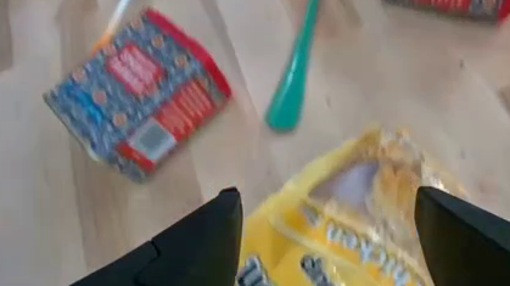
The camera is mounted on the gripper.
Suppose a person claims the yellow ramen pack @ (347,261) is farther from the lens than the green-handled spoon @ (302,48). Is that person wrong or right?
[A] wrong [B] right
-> A
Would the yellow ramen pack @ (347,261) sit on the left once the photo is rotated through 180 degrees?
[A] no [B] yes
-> B
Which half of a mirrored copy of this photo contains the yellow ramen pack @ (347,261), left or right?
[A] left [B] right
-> A
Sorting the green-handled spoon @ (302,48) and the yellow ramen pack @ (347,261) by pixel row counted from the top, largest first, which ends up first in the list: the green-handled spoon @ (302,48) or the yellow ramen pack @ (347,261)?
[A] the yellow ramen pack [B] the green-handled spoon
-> A
